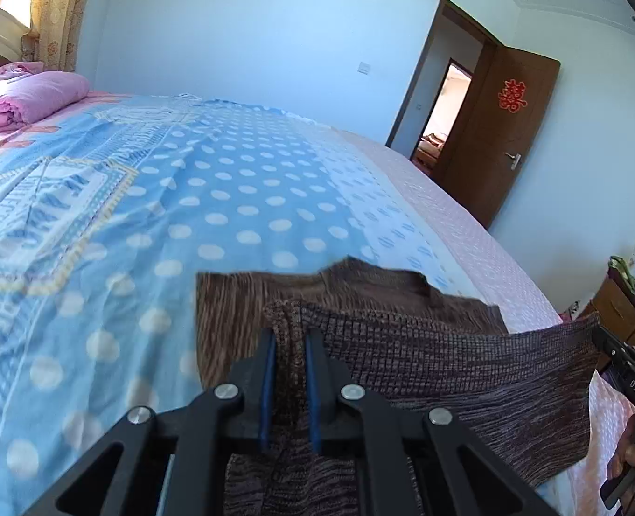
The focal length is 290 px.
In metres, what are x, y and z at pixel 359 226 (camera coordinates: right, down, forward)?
(0.069, -0.050, 0.462)

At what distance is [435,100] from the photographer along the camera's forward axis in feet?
11.815

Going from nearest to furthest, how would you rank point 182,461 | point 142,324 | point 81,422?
point 182,461, point 81,422, point 142,324

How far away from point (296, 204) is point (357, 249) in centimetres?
12.8

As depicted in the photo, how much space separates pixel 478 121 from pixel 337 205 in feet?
8.456

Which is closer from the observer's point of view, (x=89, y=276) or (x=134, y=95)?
(x=89, y=276)

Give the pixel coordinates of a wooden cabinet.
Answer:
[620, 315]

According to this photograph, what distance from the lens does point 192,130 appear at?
61.6 cm

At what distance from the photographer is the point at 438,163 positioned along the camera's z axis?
108.01 inches

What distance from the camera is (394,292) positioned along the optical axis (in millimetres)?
340

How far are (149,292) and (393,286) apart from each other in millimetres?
278

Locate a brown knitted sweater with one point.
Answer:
[429, 366]

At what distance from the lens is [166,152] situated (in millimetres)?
469

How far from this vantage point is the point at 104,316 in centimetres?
18.9

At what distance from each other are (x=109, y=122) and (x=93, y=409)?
2.353 feet

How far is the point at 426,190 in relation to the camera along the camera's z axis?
872mm

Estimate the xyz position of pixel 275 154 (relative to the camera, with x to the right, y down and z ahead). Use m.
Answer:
(-0.094, -0.240, 0.631)

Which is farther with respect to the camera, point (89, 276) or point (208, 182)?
point (208, 182)

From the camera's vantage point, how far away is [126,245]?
261mm

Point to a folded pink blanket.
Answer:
(13, 101)

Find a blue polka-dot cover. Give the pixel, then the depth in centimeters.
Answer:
(205,207), 37.0 centimeters
